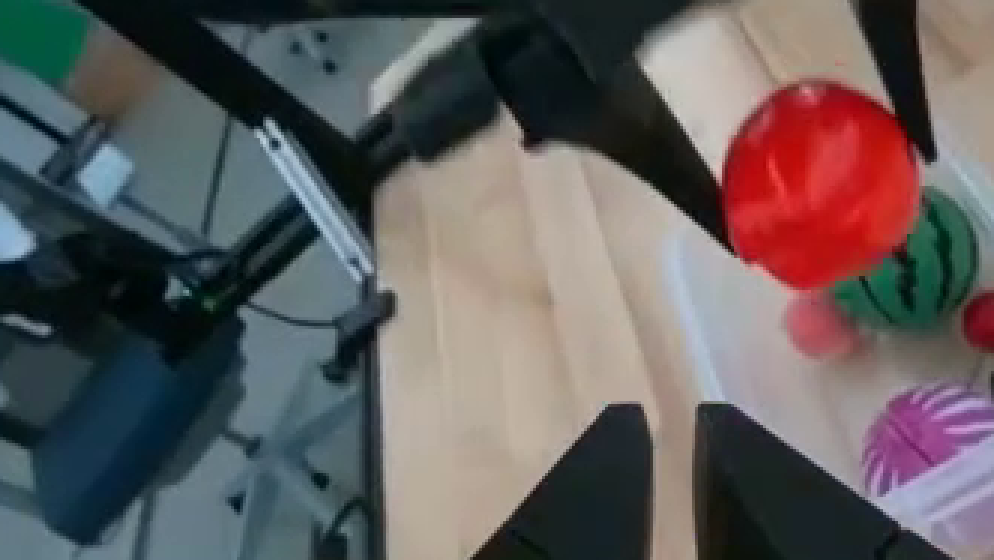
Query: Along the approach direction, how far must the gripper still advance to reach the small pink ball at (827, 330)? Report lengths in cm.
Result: approx. 28.7 centimetres
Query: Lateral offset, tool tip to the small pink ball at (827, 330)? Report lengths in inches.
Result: right 3.5 inches
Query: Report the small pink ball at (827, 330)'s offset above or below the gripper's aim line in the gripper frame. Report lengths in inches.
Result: down 4.4 inches
